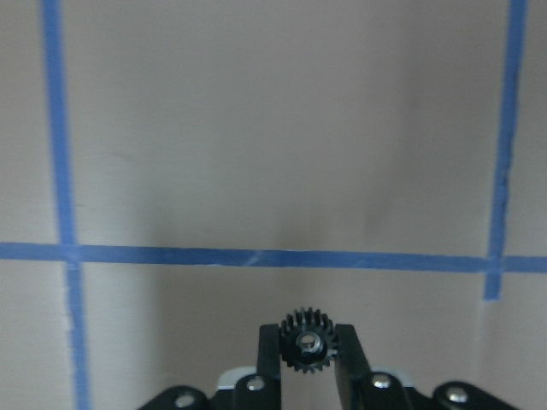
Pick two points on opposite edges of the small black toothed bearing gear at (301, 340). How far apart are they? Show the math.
True size ~ 2.1 cm
Edge pixels: (280, 342), (337, 338)
Apparent size = sqrt((337 - 280)**2 + (342 - 338)**2) = 57 px
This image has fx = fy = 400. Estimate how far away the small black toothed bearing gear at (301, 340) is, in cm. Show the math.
Distance = focal length * true size / apparent size = 400 * 2.1 / 57 = 14.7 cm
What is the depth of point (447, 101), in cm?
21.6
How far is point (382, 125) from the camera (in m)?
0.217
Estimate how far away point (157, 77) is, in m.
0.211
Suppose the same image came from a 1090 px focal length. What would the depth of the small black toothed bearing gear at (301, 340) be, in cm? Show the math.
Distance = focal length * true size / apparent size = 1090 * 2.1 / 57 = 40.2 cm
